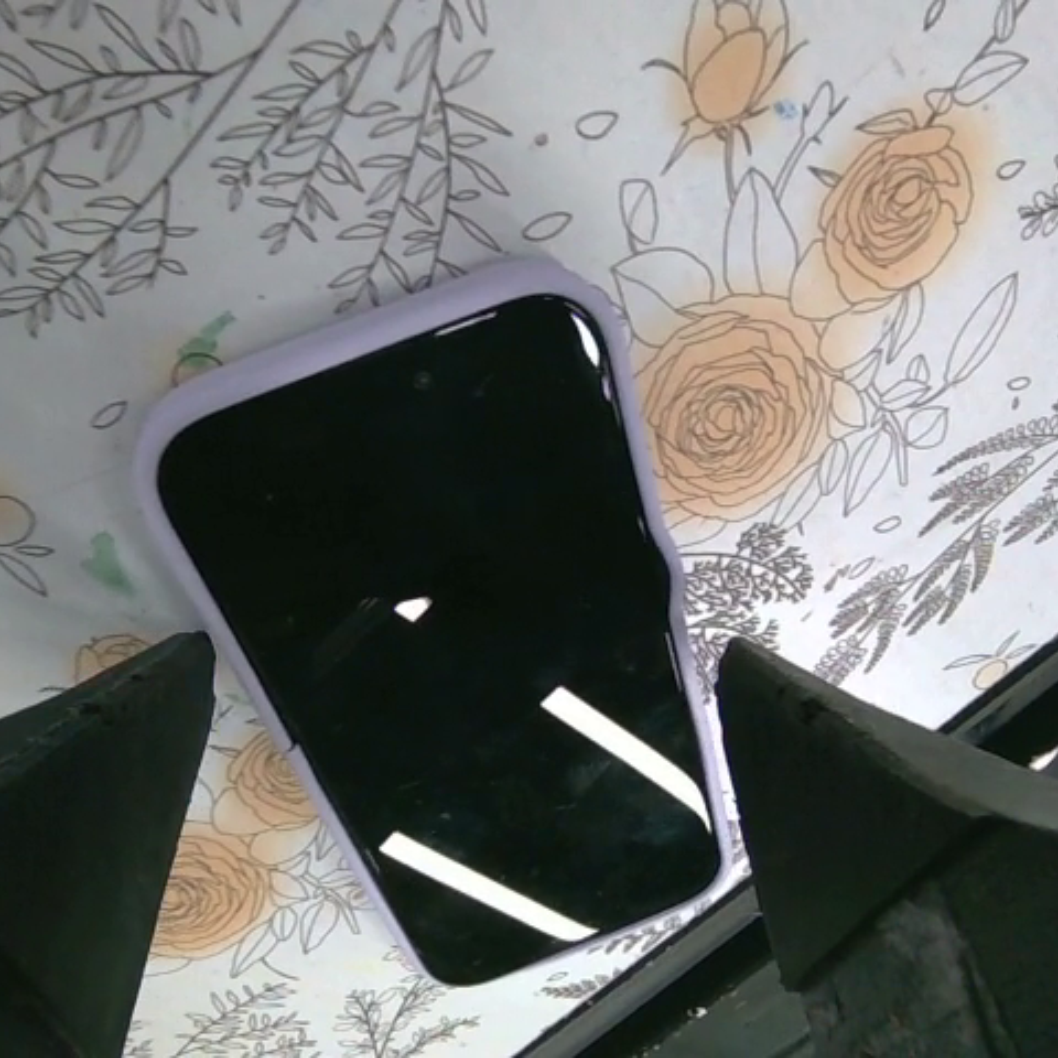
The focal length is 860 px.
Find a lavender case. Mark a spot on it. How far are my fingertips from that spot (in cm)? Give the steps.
Where the fingertips would meet: pixel (459, 648), depth ≈ 14.9 cm
Lavender case: pixel (435, 309), depth ≈ 12.3 cm
Ahead = object depth − fingertip depth = 12.3 − 14.9 = -2.6 cm
Right of the fingertips ≈ -0.3 cm
Down from the fingertips ≈ -5.2 cm
Distance = √(ahead² + right² + down²) = √((-2.6)² + (-0.3)² + (-5.2)²) = 5.8 cm
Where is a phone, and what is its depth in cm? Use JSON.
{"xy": [402, 505], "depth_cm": 13.4}
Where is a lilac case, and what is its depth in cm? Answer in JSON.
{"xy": [508, 281], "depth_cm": 12.4}
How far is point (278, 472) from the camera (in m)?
0.127
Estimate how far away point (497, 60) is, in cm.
11.7
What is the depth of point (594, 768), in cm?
16.9
